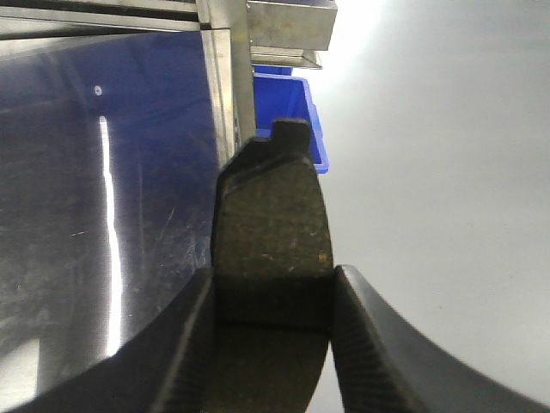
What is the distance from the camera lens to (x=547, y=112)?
1.615 metres

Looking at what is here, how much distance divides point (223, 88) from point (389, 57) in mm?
1505

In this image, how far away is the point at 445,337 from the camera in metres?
1.014

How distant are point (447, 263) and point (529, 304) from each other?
21.2cm

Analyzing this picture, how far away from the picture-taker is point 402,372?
0.235ft

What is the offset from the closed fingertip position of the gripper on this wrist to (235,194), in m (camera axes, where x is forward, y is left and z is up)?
(0.000, 0.011, 0.030)

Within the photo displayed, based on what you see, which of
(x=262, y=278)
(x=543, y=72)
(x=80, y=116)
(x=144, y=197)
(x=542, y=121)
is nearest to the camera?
(x=262, y=278)

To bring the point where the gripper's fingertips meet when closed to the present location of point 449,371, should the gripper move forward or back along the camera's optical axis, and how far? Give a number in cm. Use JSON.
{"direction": "back", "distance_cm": 4.9}

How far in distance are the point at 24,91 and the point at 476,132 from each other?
144.2 centimetres

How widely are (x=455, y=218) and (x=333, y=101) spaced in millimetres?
623

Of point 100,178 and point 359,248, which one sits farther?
point 359,248

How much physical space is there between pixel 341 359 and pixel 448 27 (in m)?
2.221

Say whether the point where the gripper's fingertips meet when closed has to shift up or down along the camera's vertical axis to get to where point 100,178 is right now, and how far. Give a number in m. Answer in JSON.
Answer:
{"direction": "up", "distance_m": 0.043}

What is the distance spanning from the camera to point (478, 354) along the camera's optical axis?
992mm

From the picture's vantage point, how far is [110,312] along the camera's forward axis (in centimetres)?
32.2

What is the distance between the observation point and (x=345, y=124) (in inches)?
59.28

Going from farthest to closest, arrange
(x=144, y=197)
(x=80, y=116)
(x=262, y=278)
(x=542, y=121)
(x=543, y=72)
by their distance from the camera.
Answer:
1. (x=543, y=72)
2. (x=542, y=121)
3. (x=80, y=116)
4. (x=144, y=197)
5. (x=262, y=278)

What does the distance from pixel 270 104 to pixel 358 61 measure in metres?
0.830

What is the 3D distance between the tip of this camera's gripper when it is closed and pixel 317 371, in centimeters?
2.5

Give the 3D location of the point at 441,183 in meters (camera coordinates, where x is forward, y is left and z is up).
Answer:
(1.341, -0.525, 0.028)

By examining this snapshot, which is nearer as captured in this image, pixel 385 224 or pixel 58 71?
pixel 58 71

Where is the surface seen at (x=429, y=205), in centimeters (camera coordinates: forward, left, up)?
(128.2, -46.6, -3.8)

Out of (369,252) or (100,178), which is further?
(369,252)

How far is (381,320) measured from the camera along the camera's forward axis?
89 millimetres

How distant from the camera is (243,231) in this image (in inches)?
4.69

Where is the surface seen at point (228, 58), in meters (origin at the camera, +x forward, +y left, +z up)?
(0.530, 0.058, 0.167)

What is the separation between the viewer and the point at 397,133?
149.1 centimetres
